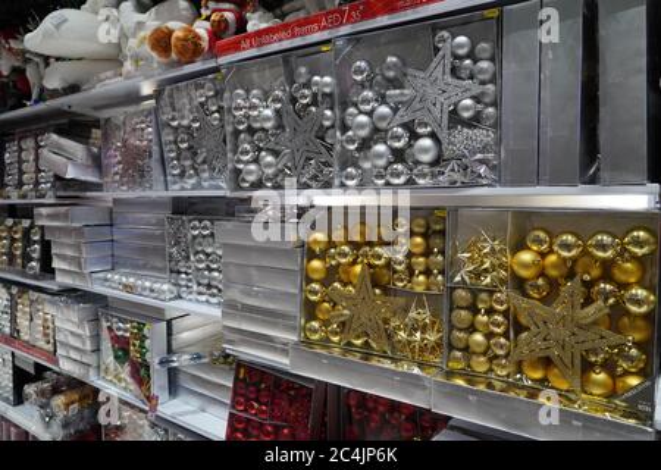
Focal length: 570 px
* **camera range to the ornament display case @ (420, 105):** 1.14m
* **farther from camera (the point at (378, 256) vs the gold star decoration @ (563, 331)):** The point at (378, 256)
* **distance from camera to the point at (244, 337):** 1.46m
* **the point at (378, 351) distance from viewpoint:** 1.28m
